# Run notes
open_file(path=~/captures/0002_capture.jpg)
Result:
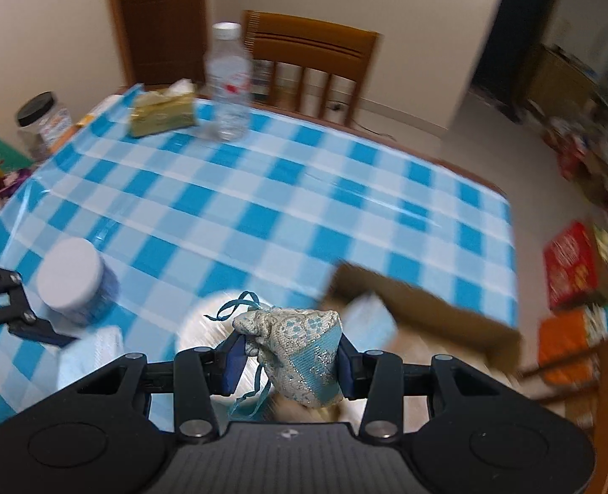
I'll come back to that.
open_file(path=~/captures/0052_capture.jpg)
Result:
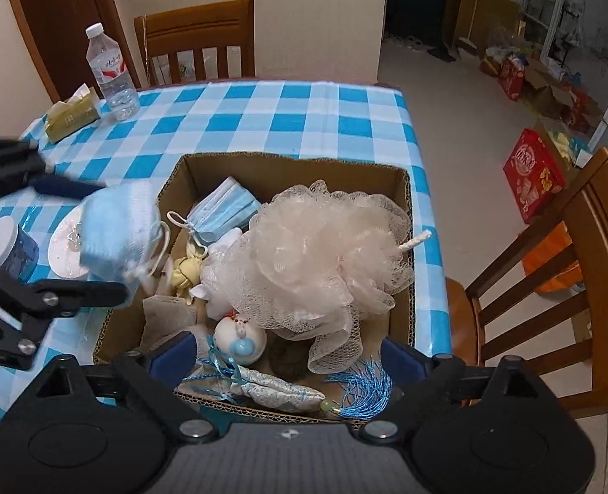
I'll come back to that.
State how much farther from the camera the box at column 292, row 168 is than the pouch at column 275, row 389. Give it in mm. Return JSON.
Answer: {"result_mm": 114}
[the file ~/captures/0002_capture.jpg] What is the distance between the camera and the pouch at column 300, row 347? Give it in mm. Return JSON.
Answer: {"result_mm": 120}
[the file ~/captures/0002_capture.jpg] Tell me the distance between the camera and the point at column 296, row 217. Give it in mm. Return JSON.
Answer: {"result_mm": 466}
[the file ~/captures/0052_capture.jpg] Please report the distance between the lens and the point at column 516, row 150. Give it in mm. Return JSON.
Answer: {"result_mm": 1403}
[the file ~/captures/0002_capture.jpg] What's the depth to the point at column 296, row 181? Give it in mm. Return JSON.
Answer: {"result_mm": 508}
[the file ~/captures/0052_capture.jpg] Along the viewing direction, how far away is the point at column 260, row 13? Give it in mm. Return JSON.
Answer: {"result_mm": 1619}
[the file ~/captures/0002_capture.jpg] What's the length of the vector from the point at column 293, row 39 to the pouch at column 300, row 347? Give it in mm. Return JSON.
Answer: {"result_mm": 905}
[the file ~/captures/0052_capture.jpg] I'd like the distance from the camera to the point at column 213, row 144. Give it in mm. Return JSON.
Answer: {"result_mm": 469}
